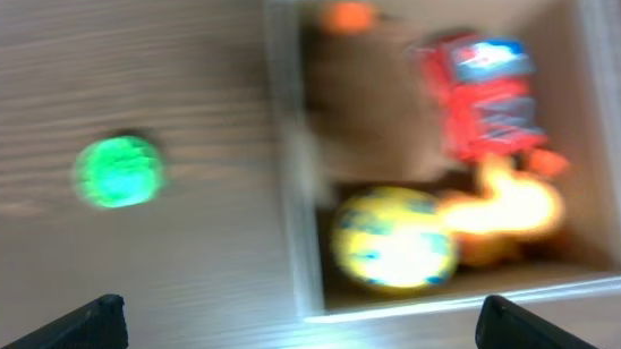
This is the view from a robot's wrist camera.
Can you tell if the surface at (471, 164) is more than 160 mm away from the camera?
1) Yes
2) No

1

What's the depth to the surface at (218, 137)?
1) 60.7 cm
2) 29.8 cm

2

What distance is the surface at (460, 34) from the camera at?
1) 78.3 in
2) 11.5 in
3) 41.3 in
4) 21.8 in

2

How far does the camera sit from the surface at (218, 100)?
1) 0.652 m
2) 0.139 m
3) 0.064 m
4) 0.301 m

4

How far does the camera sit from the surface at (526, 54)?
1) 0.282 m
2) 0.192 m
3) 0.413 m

1

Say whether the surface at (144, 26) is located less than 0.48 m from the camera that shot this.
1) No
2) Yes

2

